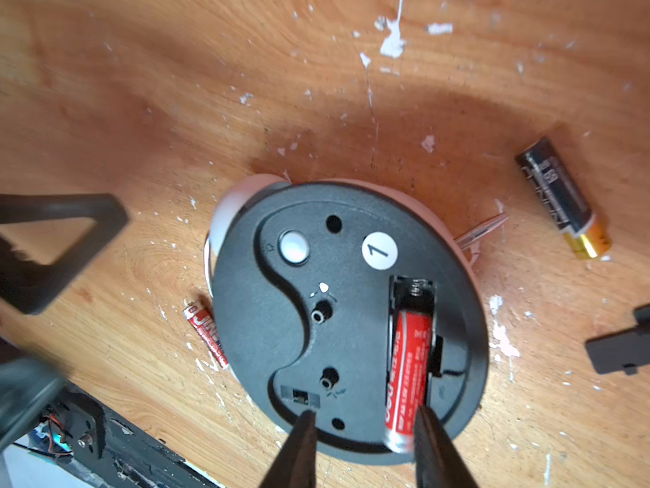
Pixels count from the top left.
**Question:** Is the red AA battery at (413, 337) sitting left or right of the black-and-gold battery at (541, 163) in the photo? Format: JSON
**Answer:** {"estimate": "left"}

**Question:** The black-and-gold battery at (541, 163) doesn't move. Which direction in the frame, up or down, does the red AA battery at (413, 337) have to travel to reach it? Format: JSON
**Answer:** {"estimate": "up"}

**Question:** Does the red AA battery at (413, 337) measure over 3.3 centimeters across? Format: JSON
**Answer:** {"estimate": false}

